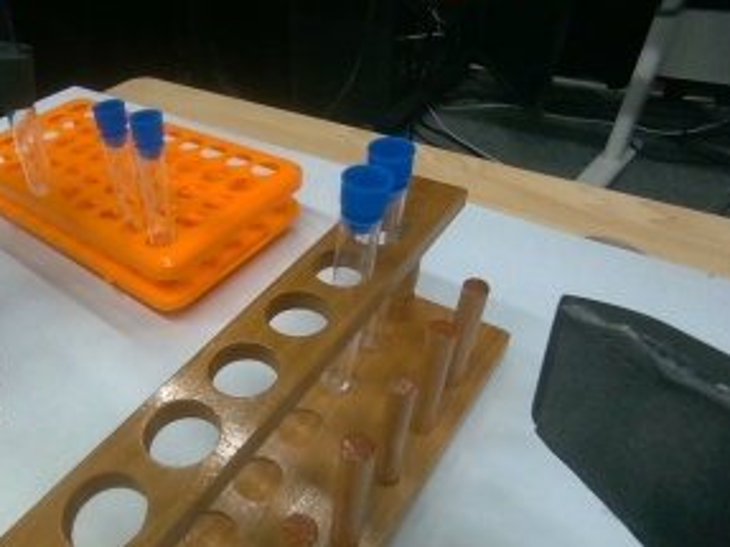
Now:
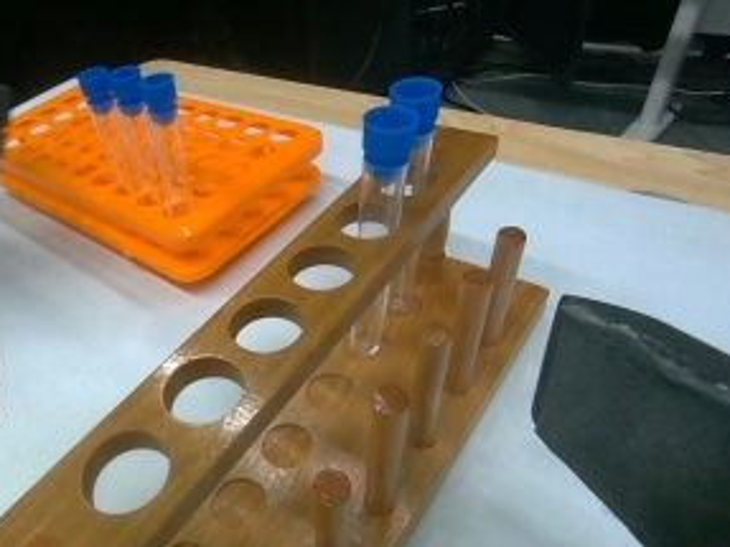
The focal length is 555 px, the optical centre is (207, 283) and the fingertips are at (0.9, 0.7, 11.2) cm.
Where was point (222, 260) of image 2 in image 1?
[202, 289]
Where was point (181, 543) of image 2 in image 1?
out of view
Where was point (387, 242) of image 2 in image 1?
[360, 291]
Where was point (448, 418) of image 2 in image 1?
[412, 456]
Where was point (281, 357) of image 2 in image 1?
[256, 402]
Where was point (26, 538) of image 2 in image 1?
out of view
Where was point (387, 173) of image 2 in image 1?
[363, 228]
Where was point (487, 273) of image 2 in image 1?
[451, 324]
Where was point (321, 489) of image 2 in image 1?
[290, 533]
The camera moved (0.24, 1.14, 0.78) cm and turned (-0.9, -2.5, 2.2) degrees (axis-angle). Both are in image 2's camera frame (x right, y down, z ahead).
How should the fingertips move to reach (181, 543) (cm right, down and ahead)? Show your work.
Match in image 1: out of view, so can't triangulate
Estimated depth ~ 19.3 cm
Right of the camera = (x - centre x) * depth / focal length = (181 - 207) * 19.3 / 555 = -0.9 cm
Down from the camera = (y - centre y) * depth / focal length = (543 - 283) * 19.3 / 555 = 9.0 cm
Offset = (right, down, depth) - fingertips = (-0.9, 9.0, 19.3) - (0.9, 0.7, 11.2) = (-1.8, 8.3, 8.1) cm
If I closed now, would that point be between the fingertips? no
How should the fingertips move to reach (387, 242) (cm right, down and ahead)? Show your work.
Match in image 1: (360, 291)
Lens distortion: small
Corrected for the turn = (360, 291) rotated by (0.9, 2.5, -2.2) degrees = (386, 276)
Disparity in y = 276 - 242 = 34 px
Pixels from centre = 276 - 283 = -7 px
Depth = (focal length * move down - pixels from centre * move ahead) / disparity = (555 * 1.14 - (-7) * 0.78) / 34 = (632.7 - (-5.46)) / 34 = 638.16 / 34 = 18.8 cm
Right of the camera = (x - centre x) * depth / focal length = (387 - 207) * 18.8 / 555 = 6.1 cm
Down from the camera = (y - centre y) * depth / focal length = (242 - 283) * 18.8 / 555 = -1.4 cm
Offset = (right, down, depth) - fingertips = (6.1, -1.4, 18.8) - (0.9, 0.7, 11.2) = (5.2, -2.1, 7.6) cm
If I closed now, would that point be between the fingertips? no
